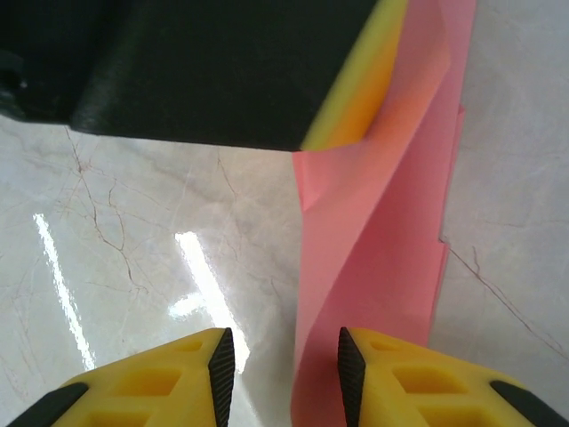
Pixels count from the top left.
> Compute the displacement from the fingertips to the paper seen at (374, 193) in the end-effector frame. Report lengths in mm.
27 mm right, 32 mm up and 29 mm forward to get there.
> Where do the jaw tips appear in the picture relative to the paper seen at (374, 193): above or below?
The jaw tips appear below the paper seen at (374, 193) in the picture.
